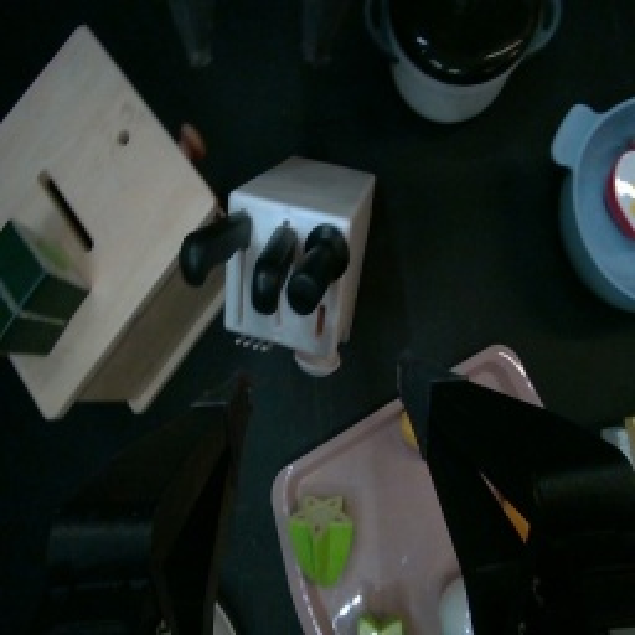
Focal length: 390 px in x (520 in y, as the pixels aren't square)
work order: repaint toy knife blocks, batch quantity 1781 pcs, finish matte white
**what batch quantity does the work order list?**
the work order lists a batch quantity of 1781 pcs.

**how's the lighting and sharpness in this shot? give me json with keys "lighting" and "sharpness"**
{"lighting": "dim", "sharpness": "slightly soft"}

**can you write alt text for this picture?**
a dim view past dark gripper fingers of a toy knife block, a pink tray, a pot and other play kitchen items on a dark surface.

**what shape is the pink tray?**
rectangle with rounded corners

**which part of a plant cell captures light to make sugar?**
the chloroplast

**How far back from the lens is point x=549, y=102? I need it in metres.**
Its depth is about 0.327 m.

